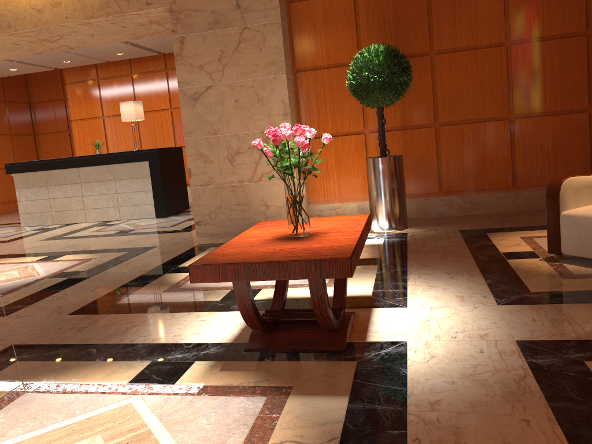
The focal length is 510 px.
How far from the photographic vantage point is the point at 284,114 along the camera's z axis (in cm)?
587

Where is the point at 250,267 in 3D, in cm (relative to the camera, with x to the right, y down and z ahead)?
(-20, 28, 220)

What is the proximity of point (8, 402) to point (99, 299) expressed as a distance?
1.59 meters

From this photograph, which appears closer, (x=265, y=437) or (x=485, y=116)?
(x=265, y=437)

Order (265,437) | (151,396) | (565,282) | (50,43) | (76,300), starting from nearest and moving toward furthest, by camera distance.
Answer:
(265,437)
(151,396)
(565,282)
(76,300)
(50,43)

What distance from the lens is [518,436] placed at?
1681 millimetres

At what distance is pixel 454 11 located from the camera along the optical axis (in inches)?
222

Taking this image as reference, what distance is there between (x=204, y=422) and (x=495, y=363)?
124 centimetres

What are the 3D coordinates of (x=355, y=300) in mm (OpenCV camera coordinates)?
(378, 627, 3232)

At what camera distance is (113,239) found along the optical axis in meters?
6.68

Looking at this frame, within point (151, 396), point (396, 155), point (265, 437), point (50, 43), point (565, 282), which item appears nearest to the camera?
point (265, 437)

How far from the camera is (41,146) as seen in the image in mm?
13272

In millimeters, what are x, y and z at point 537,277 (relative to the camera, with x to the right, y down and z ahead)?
(1579, 498, 3343)

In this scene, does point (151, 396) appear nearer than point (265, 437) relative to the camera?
No

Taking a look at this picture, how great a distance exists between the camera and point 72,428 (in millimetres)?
2008

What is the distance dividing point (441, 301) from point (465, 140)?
126 inches

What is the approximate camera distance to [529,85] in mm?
5581

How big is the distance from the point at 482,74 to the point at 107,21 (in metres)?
4.52

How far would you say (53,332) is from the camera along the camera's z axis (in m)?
3.18

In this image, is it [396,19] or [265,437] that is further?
[396,19]

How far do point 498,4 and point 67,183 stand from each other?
282 inches

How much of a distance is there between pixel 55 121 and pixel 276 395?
1286 centimetres

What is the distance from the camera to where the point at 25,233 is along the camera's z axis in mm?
8210
